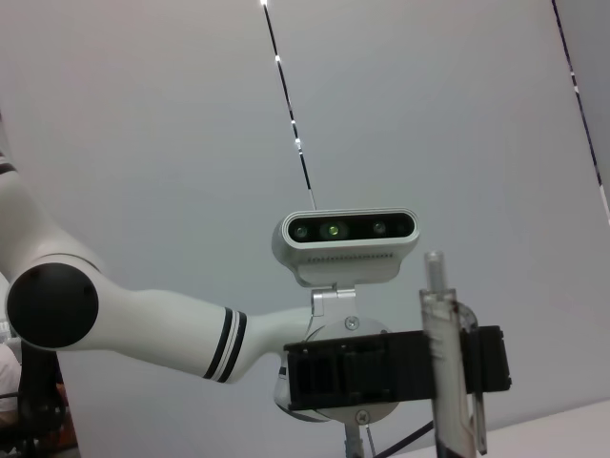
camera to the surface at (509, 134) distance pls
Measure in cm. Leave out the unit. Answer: 82.5
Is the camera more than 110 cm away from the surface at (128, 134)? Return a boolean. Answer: false
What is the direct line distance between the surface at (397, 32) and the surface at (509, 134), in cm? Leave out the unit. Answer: 21.4
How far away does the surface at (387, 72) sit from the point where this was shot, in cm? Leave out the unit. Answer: 82.4
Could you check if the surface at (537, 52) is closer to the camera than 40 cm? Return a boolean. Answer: false
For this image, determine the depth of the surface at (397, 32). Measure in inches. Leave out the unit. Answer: 32.5
